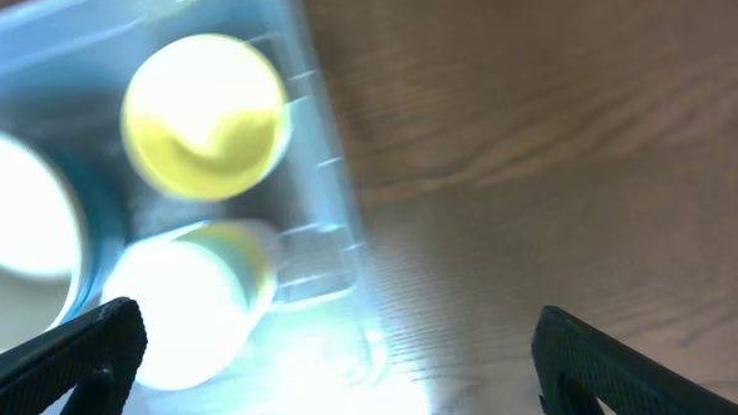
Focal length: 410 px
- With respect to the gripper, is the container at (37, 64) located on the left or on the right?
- The answer is left.
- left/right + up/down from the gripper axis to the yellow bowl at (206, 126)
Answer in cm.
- You'd move 10.8 cm left and 2.3 cm down.
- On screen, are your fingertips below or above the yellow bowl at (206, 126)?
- The fingertips appear below the yellow bowl at (206, 126) in the camera image.
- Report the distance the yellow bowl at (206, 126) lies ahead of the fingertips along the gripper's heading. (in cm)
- 25.9 cm or so.
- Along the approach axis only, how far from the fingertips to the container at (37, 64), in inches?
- Estimated 12.2 in.
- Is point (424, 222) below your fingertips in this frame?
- No.
